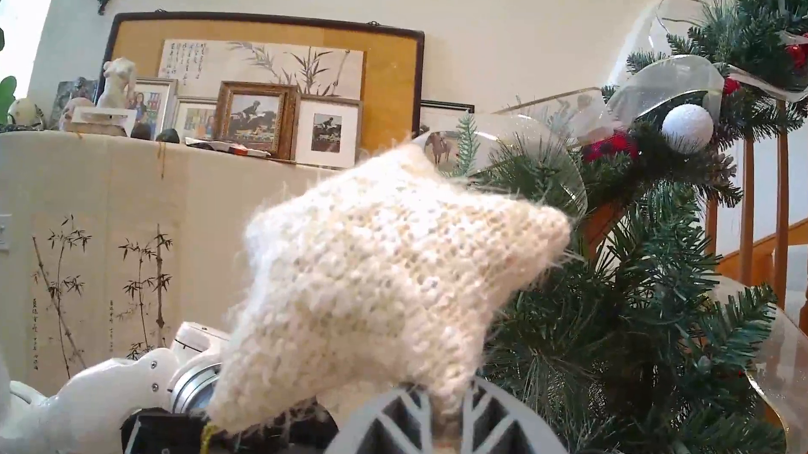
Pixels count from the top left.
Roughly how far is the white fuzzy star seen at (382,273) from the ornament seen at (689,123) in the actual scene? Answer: 577mm.
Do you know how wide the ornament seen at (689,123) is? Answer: 70mm.
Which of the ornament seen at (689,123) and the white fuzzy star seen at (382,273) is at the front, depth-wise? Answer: The white fuzzy star.
